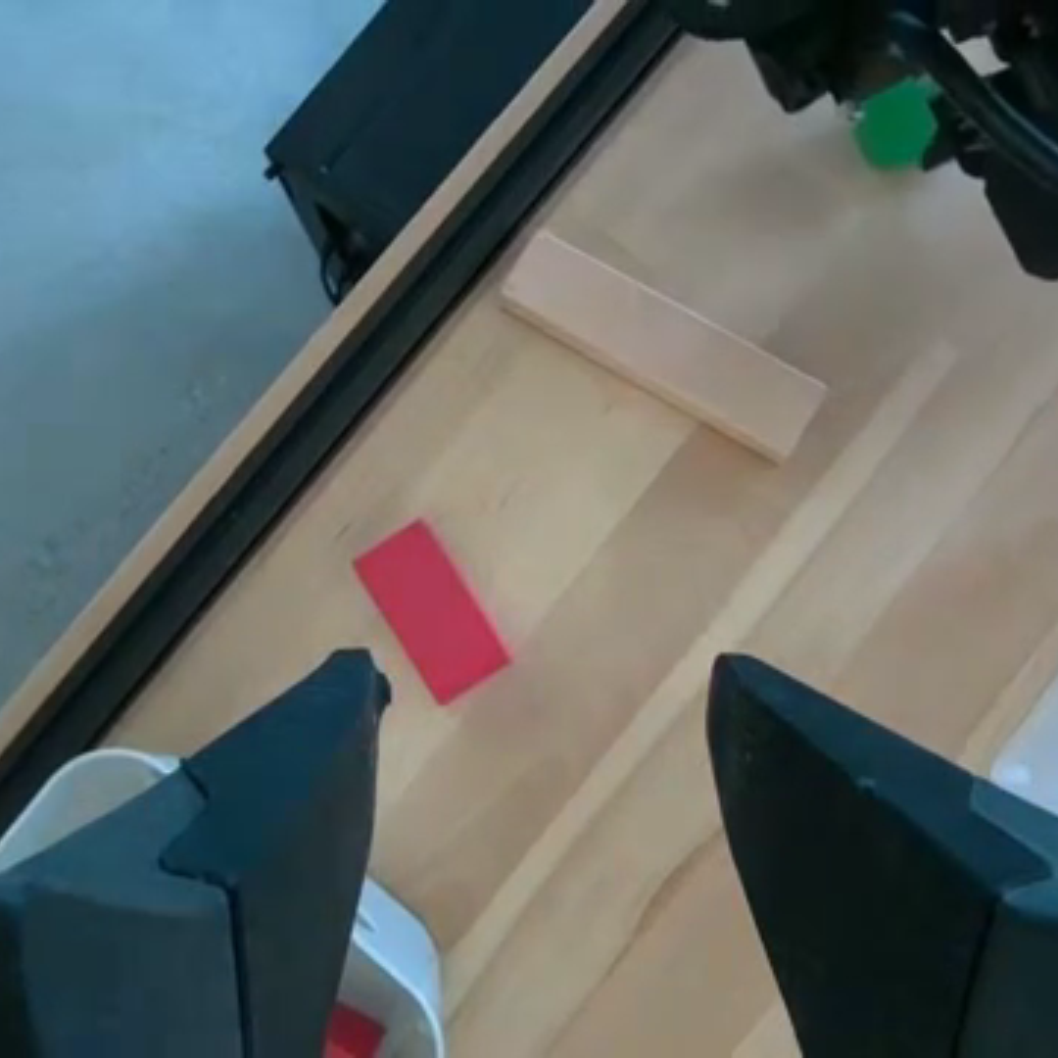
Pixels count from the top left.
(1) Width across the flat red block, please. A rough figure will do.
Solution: 32 mm
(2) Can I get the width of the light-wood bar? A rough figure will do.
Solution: 32 mm
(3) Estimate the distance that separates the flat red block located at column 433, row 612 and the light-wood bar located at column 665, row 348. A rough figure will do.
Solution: 128 mm
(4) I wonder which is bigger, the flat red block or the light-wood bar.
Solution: The light-wood bar
